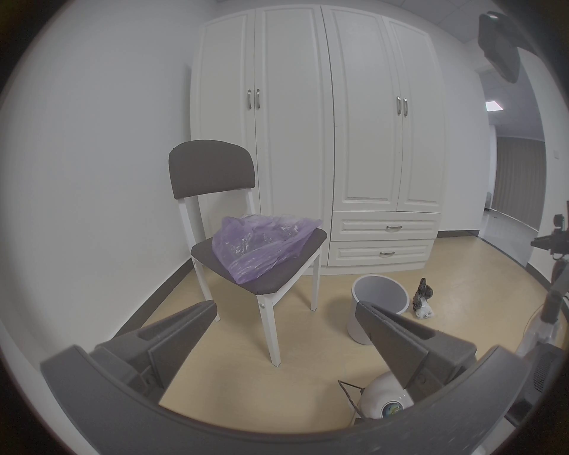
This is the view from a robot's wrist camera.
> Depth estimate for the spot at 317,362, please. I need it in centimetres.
Its depth is about 46.7 cm.
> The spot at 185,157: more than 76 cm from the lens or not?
No
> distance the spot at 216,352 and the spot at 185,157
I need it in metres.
I'd say 0.763 m.
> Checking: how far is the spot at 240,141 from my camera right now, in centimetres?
The camera is 72.7 cm from the spot at 240,141.
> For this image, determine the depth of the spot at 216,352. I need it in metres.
About 0.503 m.
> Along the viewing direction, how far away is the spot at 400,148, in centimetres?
It's about 65.2 cm away.
